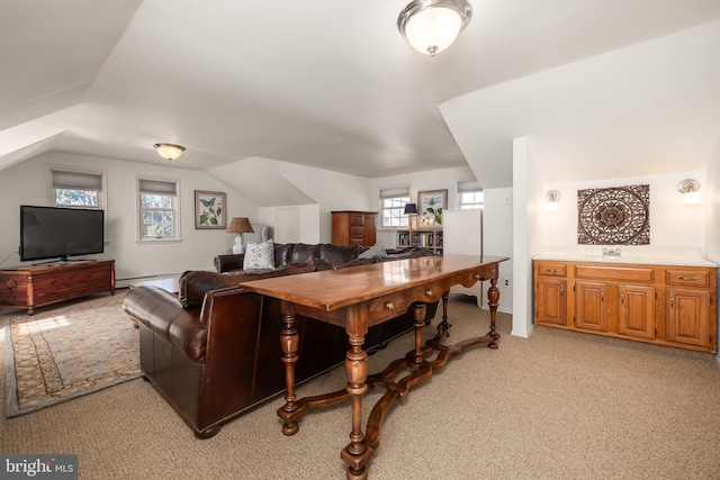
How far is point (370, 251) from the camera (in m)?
3.56
